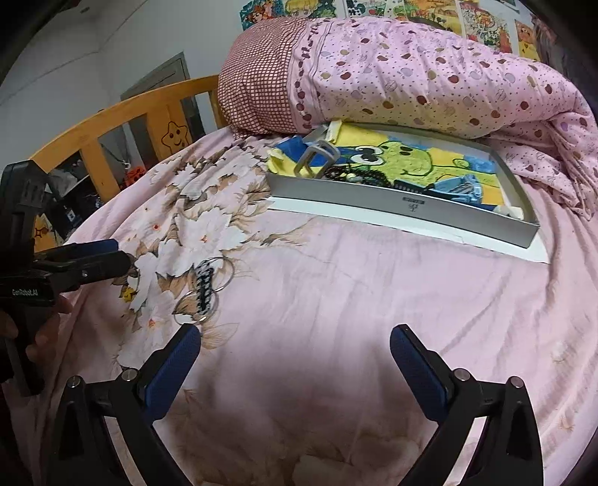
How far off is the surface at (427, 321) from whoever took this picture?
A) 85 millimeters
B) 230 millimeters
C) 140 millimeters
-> C
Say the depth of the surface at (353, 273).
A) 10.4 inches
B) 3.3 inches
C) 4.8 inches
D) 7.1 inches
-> D
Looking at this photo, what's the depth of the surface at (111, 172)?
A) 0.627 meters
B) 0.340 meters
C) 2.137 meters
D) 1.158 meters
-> B
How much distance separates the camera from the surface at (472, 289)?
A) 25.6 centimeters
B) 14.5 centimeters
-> B
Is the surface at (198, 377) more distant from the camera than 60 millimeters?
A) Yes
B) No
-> A
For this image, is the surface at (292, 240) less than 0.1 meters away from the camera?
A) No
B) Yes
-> A
